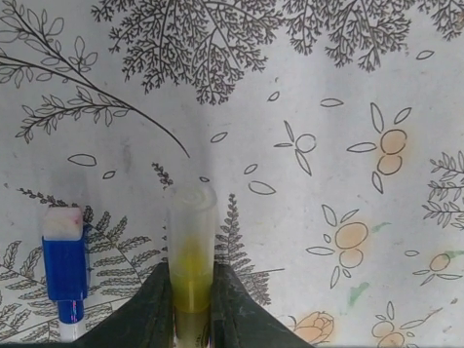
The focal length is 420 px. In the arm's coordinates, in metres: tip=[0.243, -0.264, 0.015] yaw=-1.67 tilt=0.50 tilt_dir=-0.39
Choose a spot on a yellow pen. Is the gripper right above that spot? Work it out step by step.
Yellow pen: pixel (191, 213)
Going straight down, the gripper lands at: (197, 273)
Error right in the picture ≈ -0.002 m
Error up in the picture ≈ 0.024 m
Picture right, in the arm's axes = (cos(yaw), sin(yaw)) = (cos(-1.67), sin(-1.67)) = (-0.099, -0.995)
Picture up, in the arm's axes = (-sin(yaw), cos(yaw)) = (0.995, -0.099)
Move = error right * picture right + error up * picture up = -0.002 * (-0.099, -0.995) + 0.024 * (0.995, -0.099) = (0.024, 0.000) m
New position = tip + move = (0.243, -0.264) + (0.024, 0.000) = (0.267, -0.264) m
Length of the move = sqrt(0.024^2 + 0.000^2) = 0.024 m
Lined up (within 0.02 m)? 0.024 >= 0.02, so no
